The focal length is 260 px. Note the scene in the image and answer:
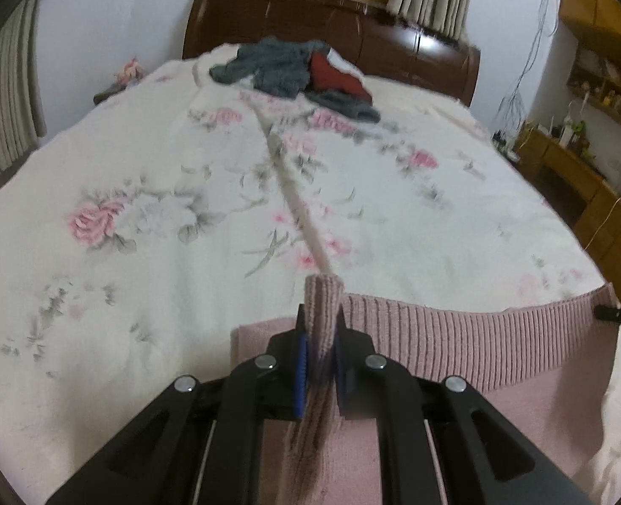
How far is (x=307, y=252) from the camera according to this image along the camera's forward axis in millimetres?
325

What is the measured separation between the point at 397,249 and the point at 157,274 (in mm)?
317

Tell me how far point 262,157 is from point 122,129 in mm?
388

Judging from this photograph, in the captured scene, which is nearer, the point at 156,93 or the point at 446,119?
the point at 156,93

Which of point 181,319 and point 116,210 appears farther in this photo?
point 116,210

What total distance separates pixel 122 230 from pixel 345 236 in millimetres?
310

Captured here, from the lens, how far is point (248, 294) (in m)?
0.26

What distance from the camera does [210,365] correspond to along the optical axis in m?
0.20

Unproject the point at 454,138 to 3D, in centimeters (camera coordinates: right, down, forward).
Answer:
(54.2, -43.0, 80.7)

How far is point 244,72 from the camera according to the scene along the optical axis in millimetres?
762

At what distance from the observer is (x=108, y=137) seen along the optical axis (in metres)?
0.42

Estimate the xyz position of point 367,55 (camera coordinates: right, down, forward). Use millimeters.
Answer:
(308, -1093, 1119)

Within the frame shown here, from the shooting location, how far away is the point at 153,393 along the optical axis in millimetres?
161

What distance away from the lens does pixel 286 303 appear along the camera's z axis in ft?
0.88

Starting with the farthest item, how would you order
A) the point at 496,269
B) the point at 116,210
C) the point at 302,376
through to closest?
1. the point at 496,269
2. the point at 116,210
3. the point at 302,376

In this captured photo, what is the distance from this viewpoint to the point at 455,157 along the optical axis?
0.66 meters

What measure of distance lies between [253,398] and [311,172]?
0.45 metres

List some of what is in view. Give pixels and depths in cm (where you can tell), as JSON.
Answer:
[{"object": "brown headboard", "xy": [361, 26]}, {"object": "pink knit garment", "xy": [445, 353], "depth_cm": 13.1}, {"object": "bed", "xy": [149, 234], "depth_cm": 28.5}]
